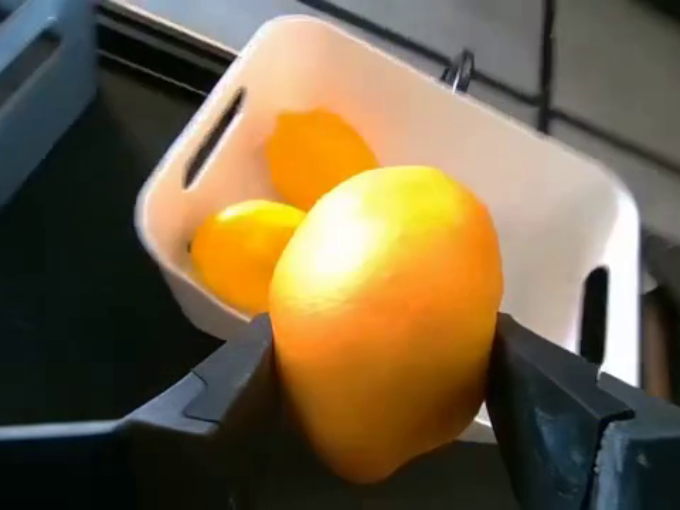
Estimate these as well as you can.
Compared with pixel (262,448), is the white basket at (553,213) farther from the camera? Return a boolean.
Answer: true
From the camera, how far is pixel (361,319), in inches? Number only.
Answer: 3.2
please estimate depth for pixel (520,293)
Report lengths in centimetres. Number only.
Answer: 23.6
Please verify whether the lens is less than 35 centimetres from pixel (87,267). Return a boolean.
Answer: true
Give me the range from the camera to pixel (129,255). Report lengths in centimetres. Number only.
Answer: 23.0
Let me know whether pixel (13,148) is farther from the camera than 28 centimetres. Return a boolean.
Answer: false
